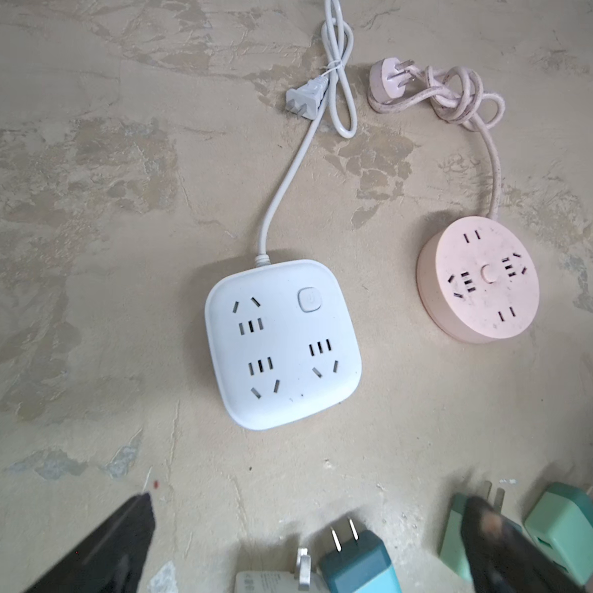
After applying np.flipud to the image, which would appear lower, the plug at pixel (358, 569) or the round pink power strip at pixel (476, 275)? The round pink power strip.
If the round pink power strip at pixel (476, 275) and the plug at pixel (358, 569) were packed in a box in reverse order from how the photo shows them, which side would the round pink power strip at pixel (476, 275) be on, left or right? Left.
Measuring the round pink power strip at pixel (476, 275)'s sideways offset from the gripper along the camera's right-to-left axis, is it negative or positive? Negative.
